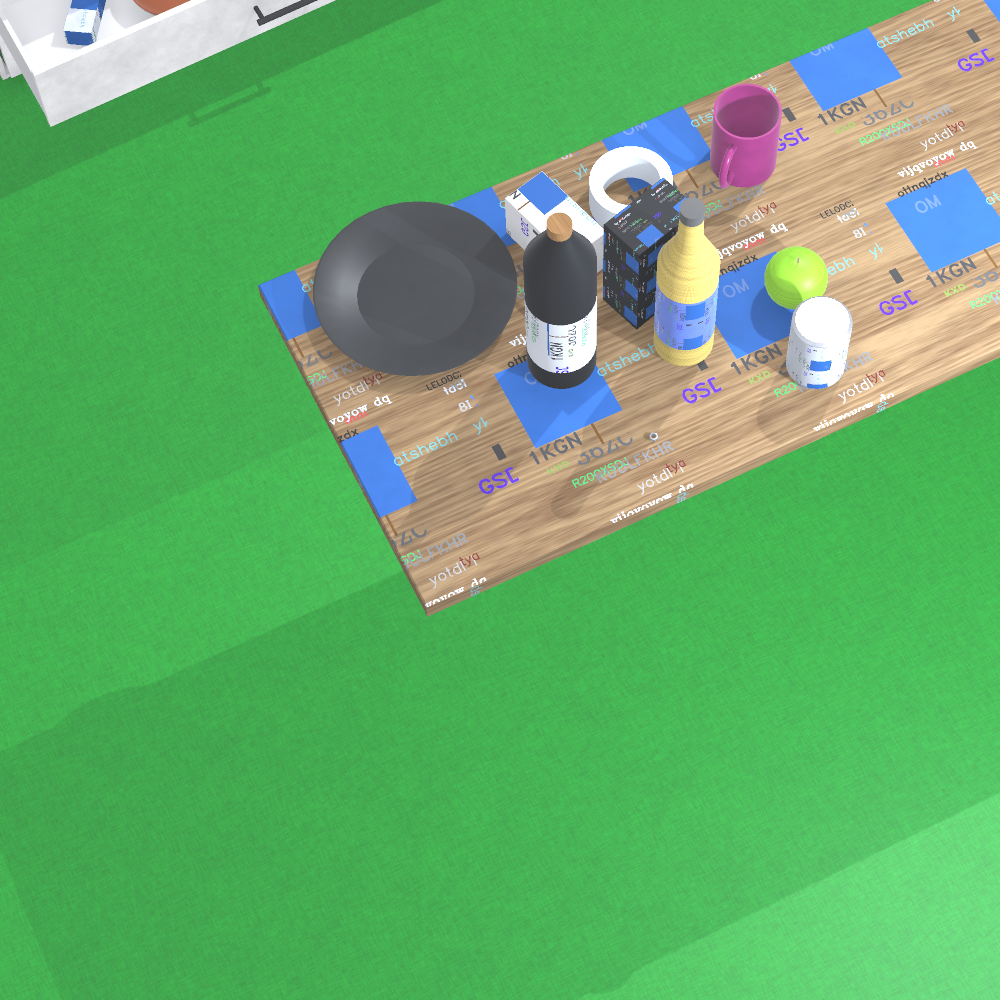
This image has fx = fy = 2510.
[request] Tell me the distance from the camera to the spot at pixel (183, 735). Give it in m.
[reply] Approx. 3.69 meters.
[request] Pick the nearer of the plate at (415, 288) and the spot at pixel (134, 77).
[reply] The plate at (415, 288).
[request] What distance separates the bottle at (560, 304) from the spot at pixel (33, 812), in m?
[reply] Approx. 1.22 meters.
[request] I'd like the distance from the camera to the box at (638, 251). Give it in m.
[reply] Approx. 3.04 meters.
[request] Say the depth of the can at (818, 342). Give it in m.
[reply] Approx. 3.05 meters.
